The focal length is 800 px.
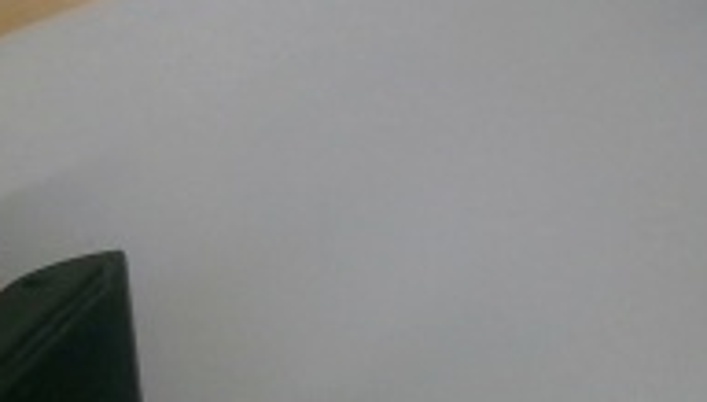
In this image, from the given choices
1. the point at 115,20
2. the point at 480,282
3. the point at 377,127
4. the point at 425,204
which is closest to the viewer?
the point at 480,282

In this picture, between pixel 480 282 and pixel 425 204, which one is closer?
pixel 480 282

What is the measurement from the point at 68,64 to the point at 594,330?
26.3 cm

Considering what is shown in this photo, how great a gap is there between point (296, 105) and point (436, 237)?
0.098 m

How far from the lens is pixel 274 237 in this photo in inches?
11.79

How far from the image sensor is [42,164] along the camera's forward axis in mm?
330

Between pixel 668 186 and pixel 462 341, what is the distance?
119 millimetres

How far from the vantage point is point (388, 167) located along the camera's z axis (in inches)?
12.87

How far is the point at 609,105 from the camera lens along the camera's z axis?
0.355 metres

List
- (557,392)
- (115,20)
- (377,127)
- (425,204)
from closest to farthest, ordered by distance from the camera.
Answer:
(557,392), (425,204), (377,127), (115,20)

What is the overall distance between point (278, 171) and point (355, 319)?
81 millimetres

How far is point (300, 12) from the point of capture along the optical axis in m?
0.409

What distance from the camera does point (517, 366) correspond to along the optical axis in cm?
25.8

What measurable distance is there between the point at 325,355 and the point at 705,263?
145 mm

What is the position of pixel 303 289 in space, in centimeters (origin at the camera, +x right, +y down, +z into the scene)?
(-1.7, 3.1, 28.2)

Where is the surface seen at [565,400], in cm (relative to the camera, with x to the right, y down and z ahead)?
(6.8, 6.4, 24.8)

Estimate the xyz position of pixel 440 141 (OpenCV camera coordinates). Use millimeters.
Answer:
(37, -25, 338)

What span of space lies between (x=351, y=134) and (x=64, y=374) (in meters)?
0.269

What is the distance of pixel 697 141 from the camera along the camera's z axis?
0.337m

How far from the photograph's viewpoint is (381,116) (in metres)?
0.350

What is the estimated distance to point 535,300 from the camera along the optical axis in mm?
277

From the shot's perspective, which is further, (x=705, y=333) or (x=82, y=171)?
(x=82, y=171)

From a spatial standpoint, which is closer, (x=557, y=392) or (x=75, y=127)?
(x=557, y=392)
